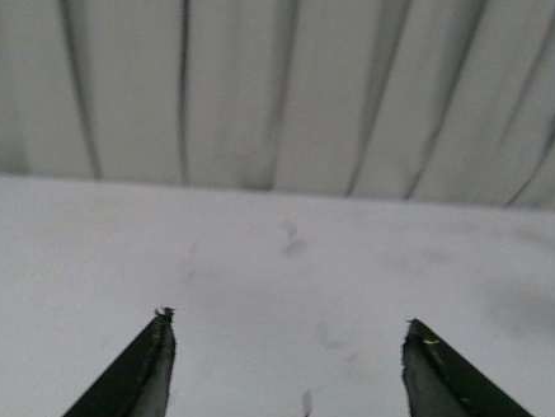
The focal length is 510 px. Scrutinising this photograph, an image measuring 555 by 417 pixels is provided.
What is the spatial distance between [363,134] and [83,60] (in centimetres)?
35.2

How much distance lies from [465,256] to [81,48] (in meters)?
0.517

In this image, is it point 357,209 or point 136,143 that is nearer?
point 136,143

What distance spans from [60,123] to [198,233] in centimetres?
22.4

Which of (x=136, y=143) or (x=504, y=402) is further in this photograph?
(x=136, y=143)

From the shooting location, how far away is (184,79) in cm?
60.1

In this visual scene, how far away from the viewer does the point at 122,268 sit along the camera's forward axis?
1.781ft

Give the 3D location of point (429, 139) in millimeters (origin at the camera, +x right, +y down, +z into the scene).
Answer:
(190, -87, 653)

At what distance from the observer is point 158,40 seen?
0.558 metres

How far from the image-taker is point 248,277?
1.813ft

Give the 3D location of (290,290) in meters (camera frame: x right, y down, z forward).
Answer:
(0.013, 0.087, 0.542)

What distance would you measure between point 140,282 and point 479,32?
45.0 cm

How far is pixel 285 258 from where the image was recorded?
0.587 m

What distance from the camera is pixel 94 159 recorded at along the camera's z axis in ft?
2.184

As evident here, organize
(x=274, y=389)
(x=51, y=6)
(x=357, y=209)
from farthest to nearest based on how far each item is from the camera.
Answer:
(x=357, y=209) > (x=51, y=6) > (x=274, y=389)

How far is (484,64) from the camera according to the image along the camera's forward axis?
576 mm

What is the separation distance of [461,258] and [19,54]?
1.873ft

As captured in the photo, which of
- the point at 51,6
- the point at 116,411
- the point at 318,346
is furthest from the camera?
the point at 51,6

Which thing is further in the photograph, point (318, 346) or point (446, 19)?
point (446, 19)

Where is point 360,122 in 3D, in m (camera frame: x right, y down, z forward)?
(0.099, -0.104, 0.628)

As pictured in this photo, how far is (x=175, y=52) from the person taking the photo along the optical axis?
56.8 cm

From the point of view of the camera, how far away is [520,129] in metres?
0.643

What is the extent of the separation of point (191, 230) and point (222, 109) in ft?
0.499
